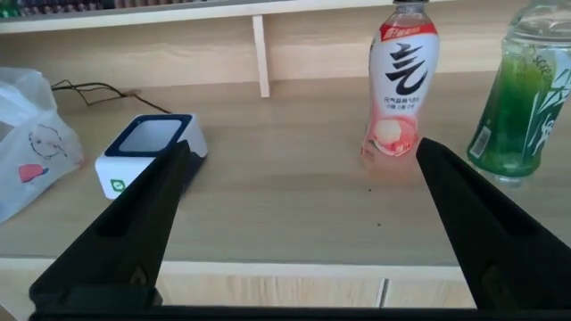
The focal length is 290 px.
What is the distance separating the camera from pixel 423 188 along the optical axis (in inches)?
12.53

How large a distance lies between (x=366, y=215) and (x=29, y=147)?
0.418 metres

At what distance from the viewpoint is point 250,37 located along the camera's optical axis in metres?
0.574

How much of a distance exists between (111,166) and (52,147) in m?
0.163

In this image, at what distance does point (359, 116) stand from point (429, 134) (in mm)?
104

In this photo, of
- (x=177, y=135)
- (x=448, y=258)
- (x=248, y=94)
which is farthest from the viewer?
(x=248, y=94)

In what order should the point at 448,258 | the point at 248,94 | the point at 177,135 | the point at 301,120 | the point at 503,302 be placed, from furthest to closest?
the point at 248,94 → the point at 301,120 → the point at 177,135 → the point at 448,258 → the point at 503,302

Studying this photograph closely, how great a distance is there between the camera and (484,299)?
81mm

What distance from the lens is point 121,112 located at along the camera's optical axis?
56.1 centimetres

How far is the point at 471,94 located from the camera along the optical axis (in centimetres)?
48.6

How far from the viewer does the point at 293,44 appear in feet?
1.874

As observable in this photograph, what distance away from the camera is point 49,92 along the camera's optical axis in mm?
456

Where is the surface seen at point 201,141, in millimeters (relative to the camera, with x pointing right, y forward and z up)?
(-110, 383, 26)

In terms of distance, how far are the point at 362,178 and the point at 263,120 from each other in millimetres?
206

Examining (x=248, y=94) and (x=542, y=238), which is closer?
(x=542, y=238)

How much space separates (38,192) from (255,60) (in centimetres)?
42.3

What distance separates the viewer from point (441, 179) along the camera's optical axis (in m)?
0.105

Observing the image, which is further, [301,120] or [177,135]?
[301,120]

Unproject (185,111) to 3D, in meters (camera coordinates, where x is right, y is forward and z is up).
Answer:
(-0.184, 0.536, 0.091)

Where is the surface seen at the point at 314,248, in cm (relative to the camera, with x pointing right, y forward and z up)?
(2.7, 26.8, -8.0)

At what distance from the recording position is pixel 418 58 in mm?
266
